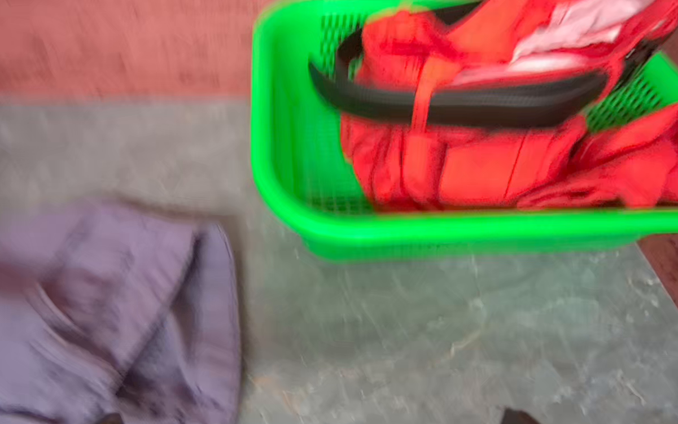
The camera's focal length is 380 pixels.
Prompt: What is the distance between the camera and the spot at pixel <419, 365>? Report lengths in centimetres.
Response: around 28.8 centimetres

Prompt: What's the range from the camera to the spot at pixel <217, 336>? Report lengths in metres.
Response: around 0.283 metres

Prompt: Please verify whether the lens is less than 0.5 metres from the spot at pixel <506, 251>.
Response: yes

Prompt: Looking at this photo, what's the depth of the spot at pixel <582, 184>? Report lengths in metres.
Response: around 0.265 metres

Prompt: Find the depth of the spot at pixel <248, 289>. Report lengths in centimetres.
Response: around 30.8 centimetres

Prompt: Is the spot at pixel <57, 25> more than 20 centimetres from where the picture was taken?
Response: yes

